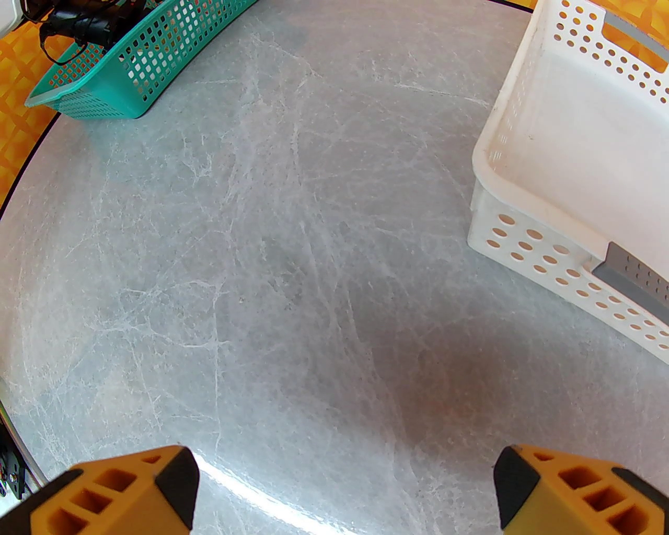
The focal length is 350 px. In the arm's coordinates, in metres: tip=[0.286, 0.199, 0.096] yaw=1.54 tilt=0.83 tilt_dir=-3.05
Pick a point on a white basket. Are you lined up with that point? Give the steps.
White basket: pixel (486, 172)
Spot straight below the gripper: (368, 437)
Error right in the picture ≈ 0.054 m
Error up in the picture ≈ 0.098 m
Picture right, in the arm's axes = (cos(yaw), sin(yaw)) = (cos(1.54), sin(1.54)) = (0.031, 1.000)
Picture up, in the arm's axes = (-sin(yaw), cos(yaw)) = (-1.000, 0.031)
Move = error right × picture right + error up × picture up = 0.054 × (0.031, 1.000) + 0.098 × (-1.000, 0.031) = (-0.096, 0.057) m
Target = tip + move = (0.286, 0.199) + (-0.096, 0.057) = (0.190, 0.256) m
Distance to move = √((-0.096)² + 0.057²) = 0.112 m
Lined up (within 0.02 m)? 0.112 ≥ 0.02, so no
